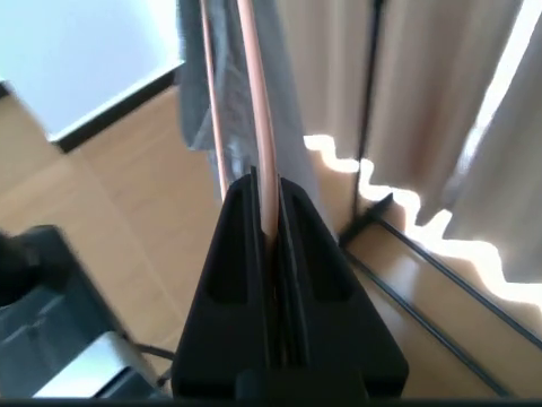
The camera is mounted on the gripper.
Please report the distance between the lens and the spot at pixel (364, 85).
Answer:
Maybe 983 mm.
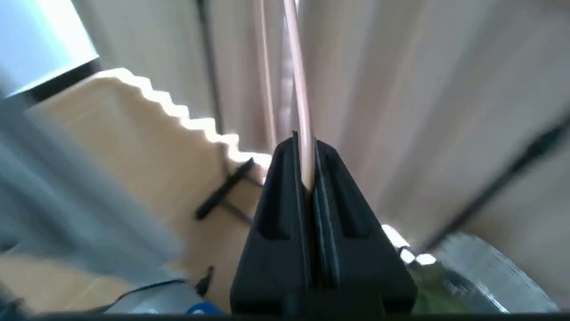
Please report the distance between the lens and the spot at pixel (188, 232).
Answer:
Maybe 1146 mm.
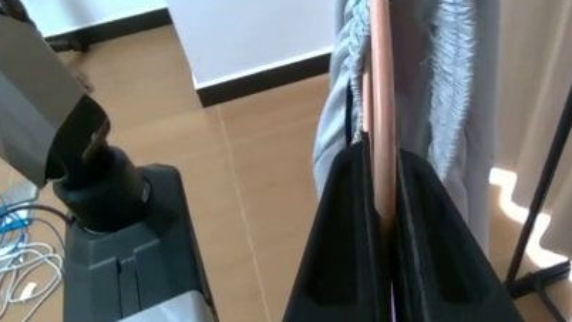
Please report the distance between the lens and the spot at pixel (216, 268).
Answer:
Maybe 1395 mm.
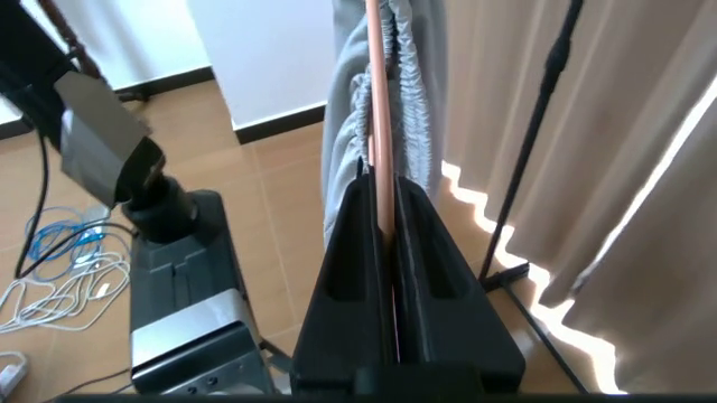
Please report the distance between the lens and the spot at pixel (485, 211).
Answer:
Maybe 1294 mm.
